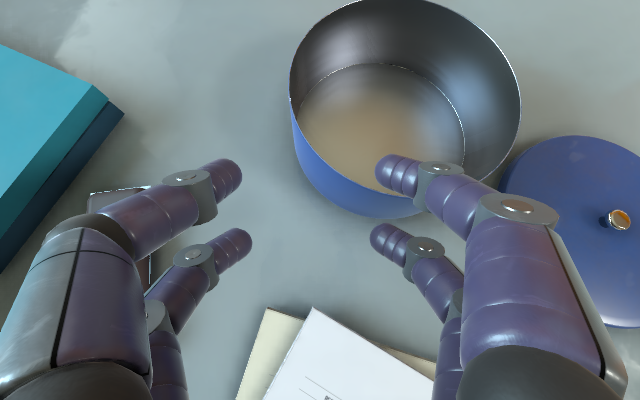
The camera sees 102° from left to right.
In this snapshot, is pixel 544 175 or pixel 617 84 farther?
pixel 617 84

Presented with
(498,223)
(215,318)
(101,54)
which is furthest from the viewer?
(101,54)

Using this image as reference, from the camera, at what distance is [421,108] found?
30.7cm

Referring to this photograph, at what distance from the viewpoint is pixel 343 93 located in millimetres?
308

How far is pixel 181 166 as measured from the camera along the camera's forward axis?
0.920 ft

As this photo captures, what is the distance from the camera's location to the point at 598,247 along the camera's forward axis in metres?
0.26

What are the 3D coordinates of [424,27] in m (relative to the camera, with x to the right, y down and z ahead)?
(0.107, -0.176, 0.266)

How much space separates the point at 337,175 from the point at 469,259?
0.14 m

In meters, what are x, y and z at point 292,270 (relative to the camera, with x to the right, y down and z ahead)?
(-0.027, 0.070, 0.258)

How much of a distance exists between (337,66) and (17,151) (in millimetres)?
321

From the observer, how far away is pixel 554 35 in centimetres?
34.9

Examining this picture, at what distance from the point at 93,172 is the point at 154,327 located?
264 millimetres

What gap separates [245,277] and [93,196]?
16.3 centimetres

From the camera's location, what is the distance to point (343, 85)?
12.22 inches

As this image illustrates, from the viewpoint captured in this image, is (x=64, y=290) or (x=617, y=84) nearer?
(x=64, y=290)

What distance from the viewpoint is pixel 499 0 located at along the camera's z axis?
36.1 centimetres

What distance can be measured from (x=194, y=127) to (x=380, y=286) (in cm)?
26.3

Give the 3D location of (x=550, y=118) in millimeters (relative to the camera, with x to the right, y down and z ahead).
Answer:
(278, -98, 315)

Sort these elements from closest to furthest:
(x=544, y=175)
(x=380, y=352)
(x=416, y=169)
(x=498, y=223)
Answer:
(x=498, y=223) → (x=416, y=169) → (x=380, y=352) → (x=544, y=175)

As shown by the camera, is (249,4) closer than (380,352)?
No

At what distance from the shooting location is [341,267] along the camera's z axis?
0.854 ft

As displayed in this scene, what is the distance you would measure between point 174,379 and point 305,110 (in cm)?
27.1

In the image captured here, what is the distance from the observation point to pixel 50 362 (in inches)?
1.53
